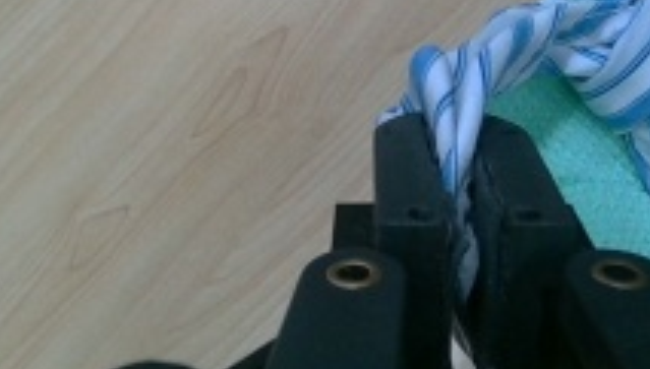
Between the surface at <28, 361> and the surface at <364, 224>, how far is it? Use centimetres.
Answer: About 20.9 centimetres.
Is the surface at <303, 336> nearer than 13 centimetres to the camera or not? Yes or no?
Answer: Yes.
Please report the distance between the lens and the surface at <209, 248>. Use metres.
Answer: About 0.255 metres.
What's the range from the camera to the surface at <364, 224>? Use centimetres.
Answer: About 8.9 centimetres.
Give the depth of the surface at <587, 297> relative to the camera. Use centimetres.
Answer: About 6.4 centimetres.
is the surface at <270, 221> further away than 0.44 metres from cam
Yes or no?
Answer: No.
